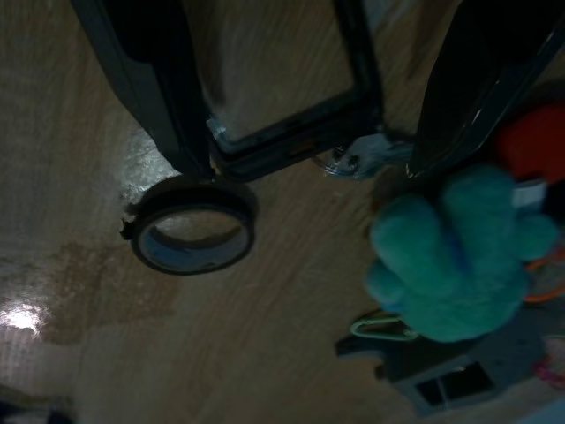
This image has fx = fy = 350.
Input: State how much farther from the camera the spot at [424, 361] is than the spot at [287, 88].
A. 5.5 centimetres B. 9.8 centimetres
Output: B.
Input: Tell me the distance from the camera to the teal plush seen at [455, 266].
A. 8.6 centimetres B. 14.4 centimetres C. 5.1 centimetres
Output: B.
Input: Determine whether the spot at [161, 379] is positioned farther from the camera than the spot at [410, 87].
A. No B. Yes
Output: B.
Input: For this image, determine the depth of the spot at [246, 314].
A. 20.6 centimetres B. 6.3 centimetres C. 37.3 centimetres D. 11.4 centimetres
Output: A.
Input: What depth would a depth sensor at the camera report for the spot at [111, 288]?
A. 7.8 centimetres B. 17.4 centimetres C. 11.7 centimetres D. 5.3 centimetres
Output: B.
